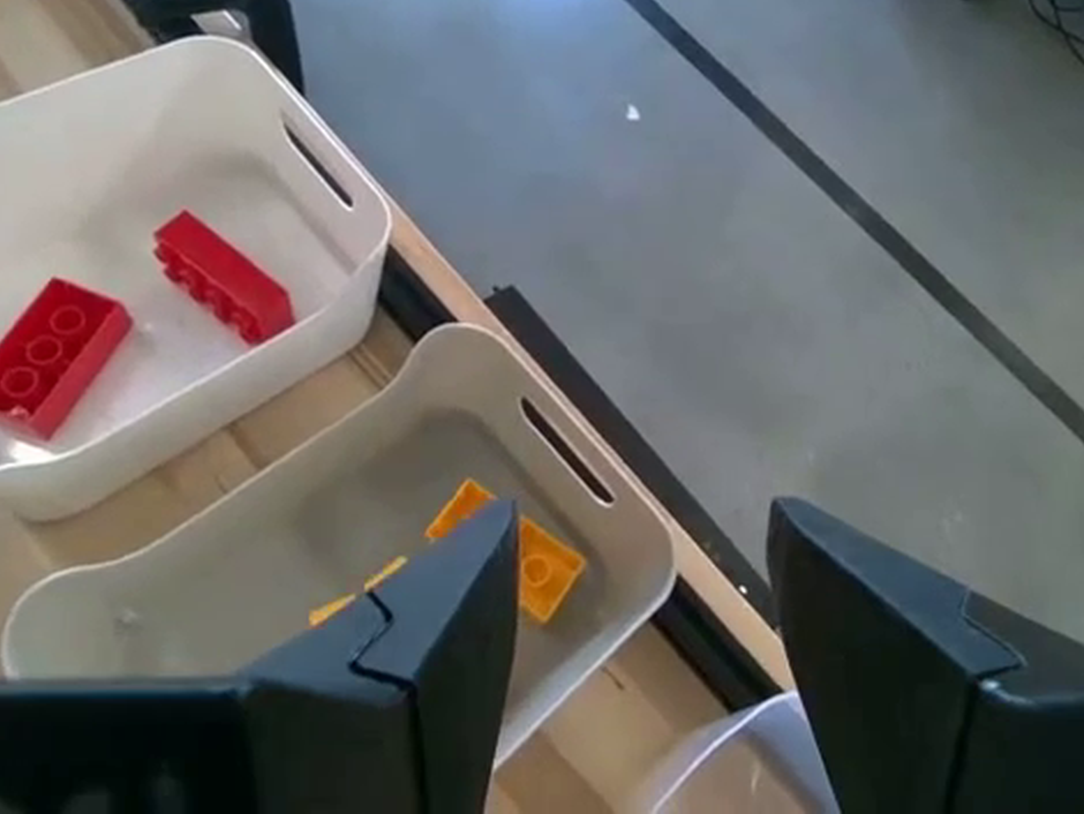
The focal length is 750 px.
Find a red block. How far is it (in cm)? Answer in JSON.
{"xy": [26, 386], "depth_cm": 31.3}
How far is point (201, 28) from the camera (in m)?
0.429
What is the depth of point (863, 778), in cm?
7.9
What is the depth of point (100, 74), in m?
0.312
